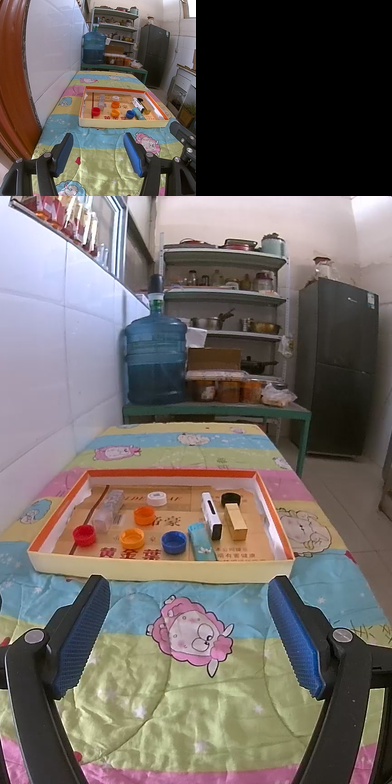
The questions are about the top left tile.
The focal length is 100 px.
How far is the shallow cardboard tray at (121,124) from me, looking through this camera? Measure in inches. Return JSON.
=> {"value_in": 10.8}
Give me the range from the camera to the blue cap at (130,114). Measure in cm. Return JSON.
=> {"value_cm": 34.3}
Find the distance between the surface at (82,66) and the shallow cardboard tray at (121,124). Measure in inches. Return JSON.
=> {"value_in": 38.3}
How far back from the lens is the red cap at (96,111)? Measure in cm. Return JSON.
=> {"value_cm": 34.3}
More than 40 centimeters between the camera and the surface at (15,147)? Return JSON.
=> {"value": false}
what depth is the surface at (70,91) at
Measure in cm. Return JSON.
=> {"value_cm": 48.3}
